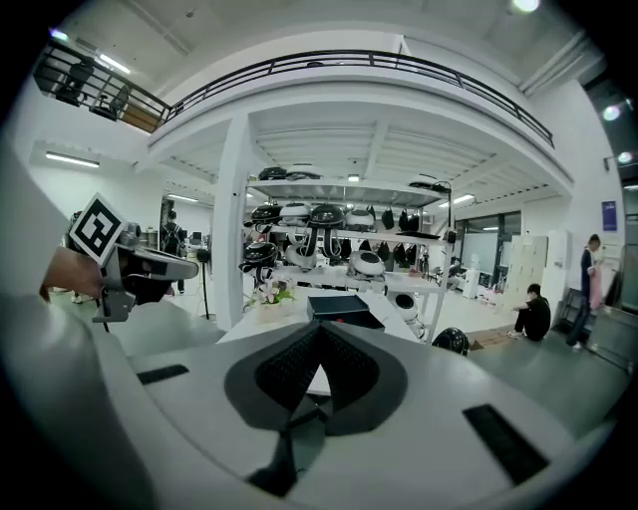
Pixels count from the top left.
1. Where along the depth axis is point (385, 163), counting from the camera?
2586 mm.
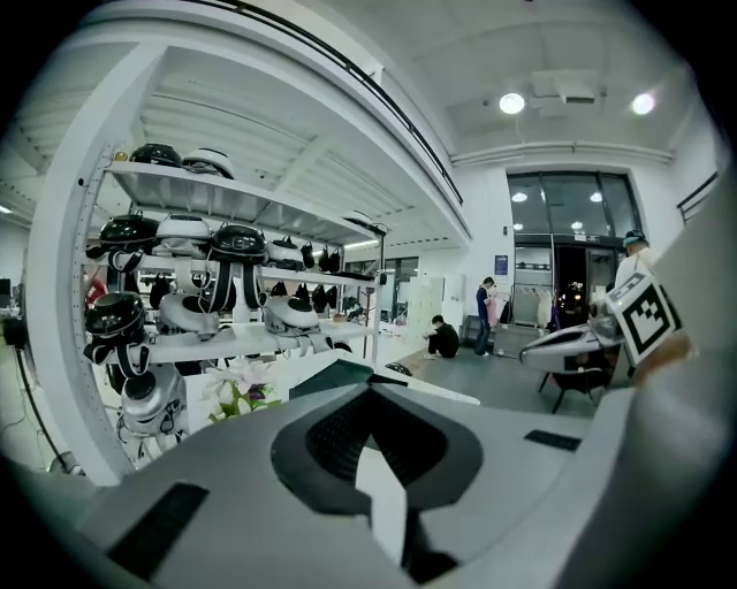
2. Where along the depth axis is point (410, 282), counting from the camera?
4753 mm.
